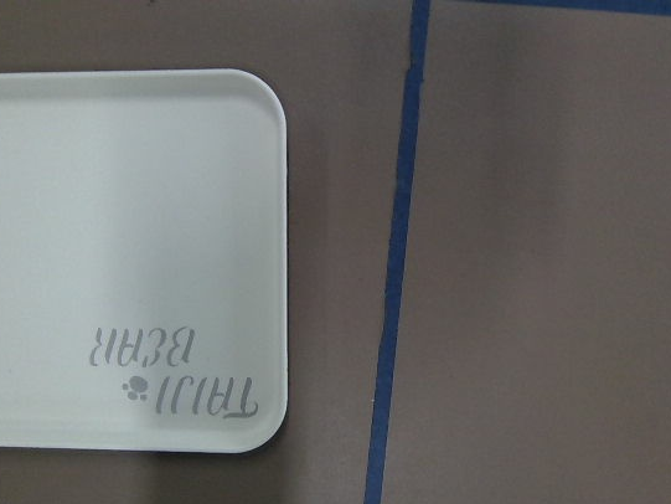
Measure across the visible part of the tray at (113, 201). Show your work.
Physical size ≈ 22.8 cm
Opposite edges: (114, 72), (114, 448)
Size in the image = 448 - 72 = 376 px
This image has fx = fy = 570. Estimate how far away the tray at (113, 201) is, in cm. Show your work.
Depth = focal length × physical size / size in the image = 570 × 22.8 / 376 = 34.6 cm
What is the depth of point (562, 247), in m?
0.339
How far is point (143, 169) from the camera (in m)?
0.348
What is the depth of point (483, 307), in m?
0.343
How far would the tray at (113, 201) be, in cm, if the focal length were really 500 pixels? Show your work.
Depth = focal length × physical size / size in the image = 500 × 22.8 / 376 = 30.3 cm
